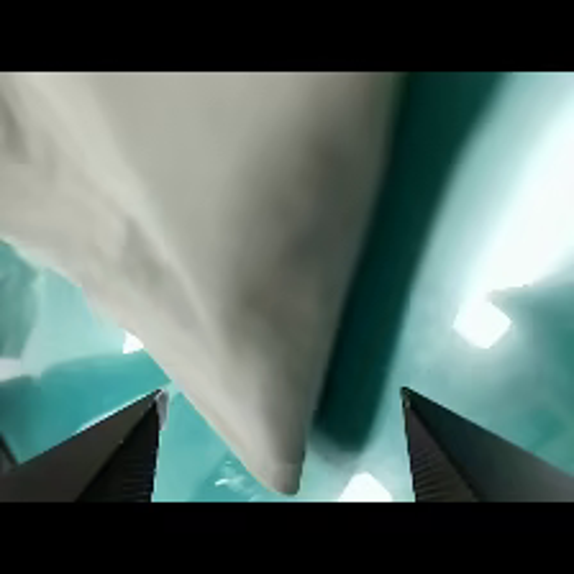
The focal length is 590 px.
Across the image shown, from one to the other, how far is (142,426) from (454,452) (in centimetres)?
7.4

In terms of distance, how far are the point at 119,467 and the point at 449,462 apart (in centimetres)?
7.3

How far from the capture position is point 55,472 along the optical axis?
11.6 centimetres

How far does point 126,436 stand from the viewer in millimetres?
136

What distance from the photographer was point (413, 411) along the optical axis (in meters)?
0.15

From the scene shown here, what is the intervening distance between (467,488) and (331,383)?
0.307ft

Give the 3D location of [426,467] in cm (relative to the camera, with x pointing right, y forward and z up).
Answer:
(4.3, 14.3, -3.6)

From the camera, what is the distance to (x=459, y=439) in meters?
0.13

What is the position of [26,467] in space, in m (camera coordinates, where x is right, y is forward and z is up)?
(-0.045, 0.119, -0.030)

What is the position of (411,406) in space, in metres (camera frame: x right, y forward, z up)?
(0.042, 0.152, -0.023)

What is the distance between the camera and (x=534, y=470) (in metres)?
0.11

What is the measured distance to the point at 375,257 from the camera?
183mm

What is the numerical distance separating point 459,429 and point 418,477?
0.02 meters

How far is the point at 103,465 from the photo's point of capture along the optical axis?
0.408 ft

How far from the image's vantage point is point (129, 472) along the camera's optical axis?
5.55 inches

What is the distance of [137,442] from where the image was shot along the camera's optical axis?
14.4 cm
